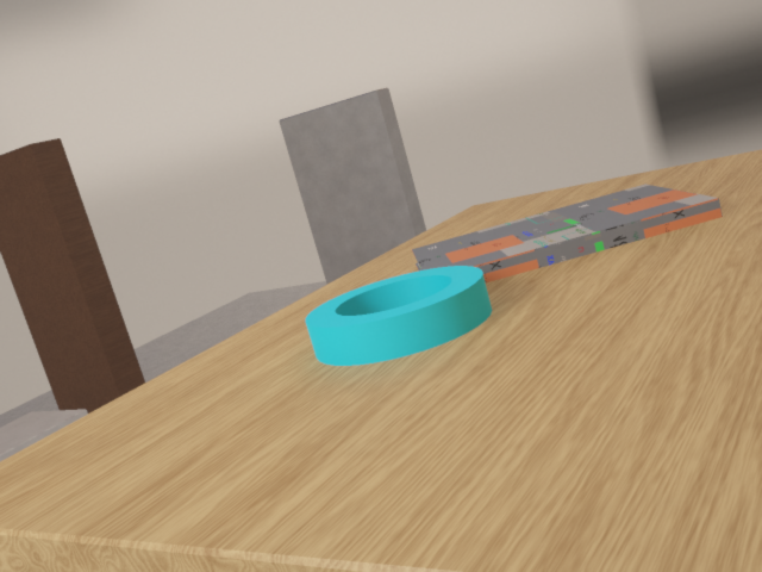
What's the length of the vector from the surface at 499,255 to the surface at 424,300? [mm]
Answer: 137
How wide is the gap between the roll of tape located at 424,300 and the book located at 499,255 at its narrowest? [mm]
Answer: 14
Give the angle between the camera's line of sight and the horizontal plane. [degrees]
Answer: 11
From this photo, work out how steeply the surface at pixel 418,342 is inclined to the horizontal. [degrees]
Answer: 90
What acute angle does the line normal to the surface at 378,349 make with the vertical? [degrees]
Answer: 90
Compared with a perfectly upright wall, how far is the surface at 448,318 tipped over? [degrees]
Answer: 0
